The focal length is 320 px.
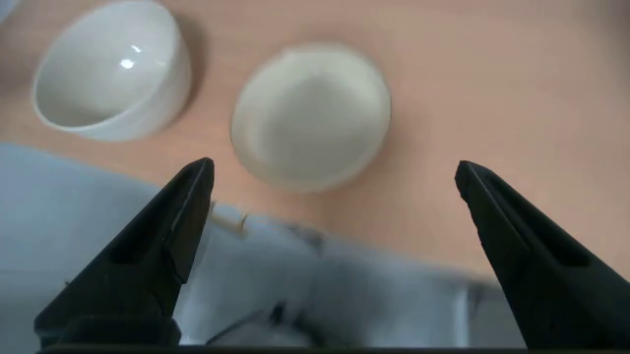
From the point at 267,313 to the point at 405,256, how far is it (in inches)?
34.32

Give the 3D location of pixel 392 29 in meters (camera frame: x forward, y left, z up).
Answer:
(0.316, -0.077, 0.145)

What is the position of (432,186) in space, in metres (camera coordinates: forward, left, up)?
(0.258, -0.095, -0.008)

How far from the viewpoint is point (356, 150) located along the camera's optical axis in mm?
276

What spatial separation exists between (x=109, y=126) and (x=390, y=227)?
9.87 inches

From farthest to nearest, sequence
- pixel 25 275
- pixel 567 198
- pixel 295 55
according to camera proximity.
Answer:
pixel 25 275 > pixel 295 55 > pixel 567 198

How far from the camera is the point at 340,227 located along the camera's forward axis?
0.874 ft

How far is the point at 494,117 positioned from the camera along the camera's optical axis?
0.864 ft

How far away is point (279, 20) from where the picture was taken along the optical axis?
1.176ft

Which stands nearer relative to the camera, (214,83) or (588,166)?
(588,166)

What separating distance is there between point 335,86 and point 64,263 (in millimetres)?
704

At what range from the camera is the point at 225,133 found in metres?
0.326

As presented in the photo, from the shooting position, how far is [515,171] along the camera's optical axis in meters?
0.247

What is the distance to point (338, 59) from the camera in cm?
30.1

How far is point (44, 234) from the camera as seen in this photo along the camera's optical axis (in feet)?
2.194

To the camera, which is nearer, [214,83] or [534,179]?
[534,179]

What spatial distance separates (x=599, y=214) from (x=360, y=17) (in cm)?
26.7

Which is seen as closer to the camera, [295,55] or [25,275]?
[295,55]

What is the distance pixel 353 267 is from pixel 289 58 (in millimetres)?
815

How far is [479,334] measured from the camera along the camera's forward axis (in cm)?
69.2

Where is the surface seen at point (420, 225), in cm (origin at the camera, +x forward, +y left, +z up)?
(25.2, -8.3, -3.9)

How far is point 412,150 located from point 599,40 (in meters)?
0.177

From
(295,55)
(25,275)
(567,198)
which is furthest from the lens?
(25,275)
